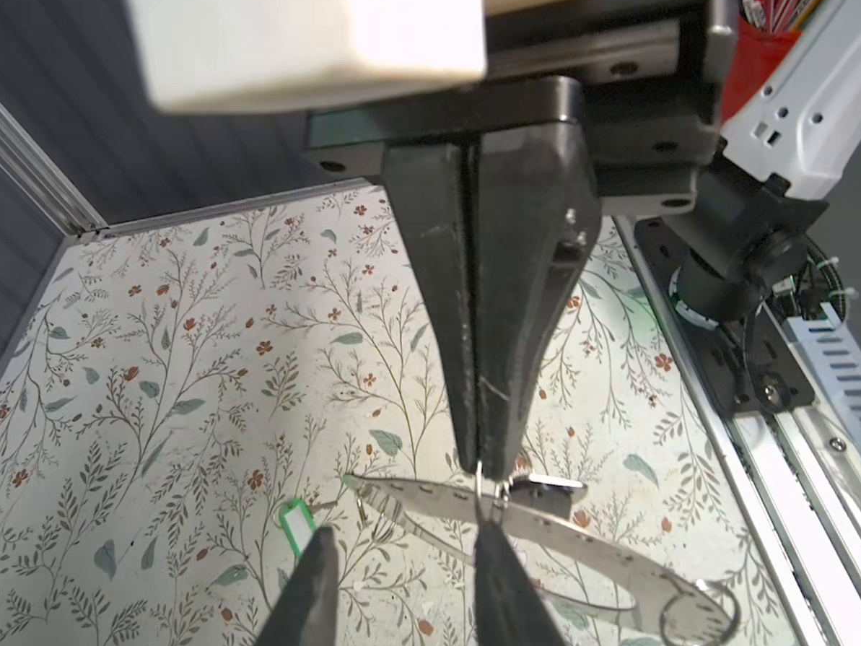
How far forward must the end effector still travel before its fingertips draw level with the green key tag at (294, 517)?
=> 20.9 cm or so.
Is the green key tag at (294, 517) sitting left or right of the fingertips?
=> Confirmed: left.
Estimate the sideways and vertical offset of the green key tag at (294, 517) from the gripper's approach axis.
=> Move the gripper 8.4 cm to the left and 25.4 cm down.
